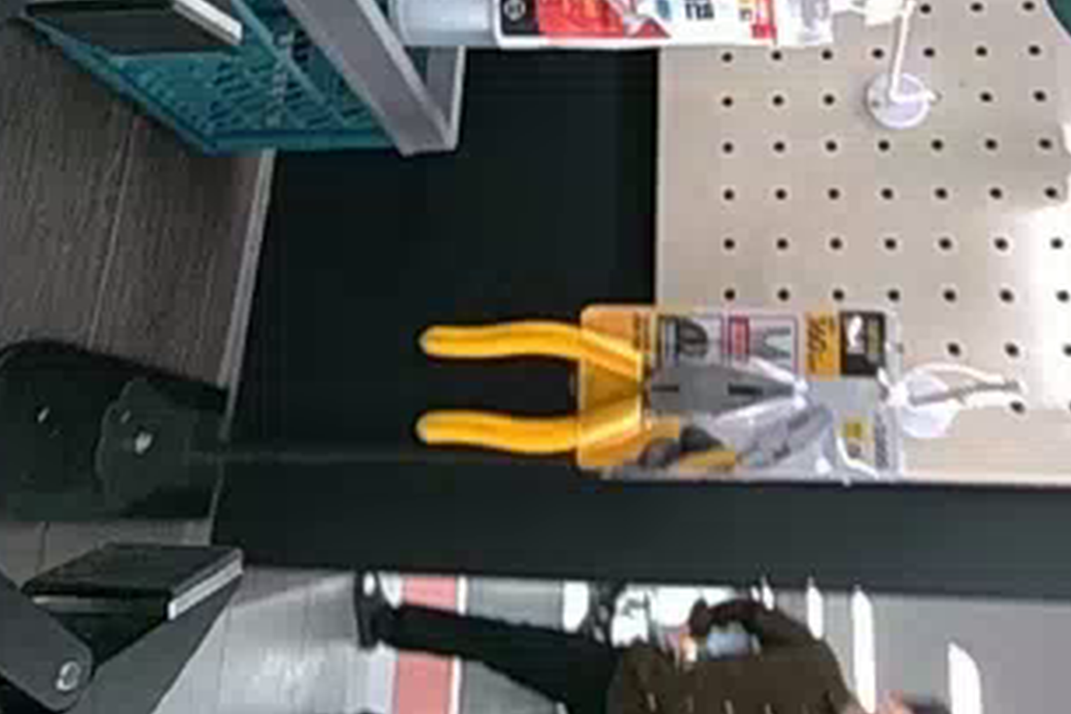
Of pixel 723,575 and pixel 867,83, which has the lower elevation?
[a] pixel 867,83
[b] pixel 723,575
b
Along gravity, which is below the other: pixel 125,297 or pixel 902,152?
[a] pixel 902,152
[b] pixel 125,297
b
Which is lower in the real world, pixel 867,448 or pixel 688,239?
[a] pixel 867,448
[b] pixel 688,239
b
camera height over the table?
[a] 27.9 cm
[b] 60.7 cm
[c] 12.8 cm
a
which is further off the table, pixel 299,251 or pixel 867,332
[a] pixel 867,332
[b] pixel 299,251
a
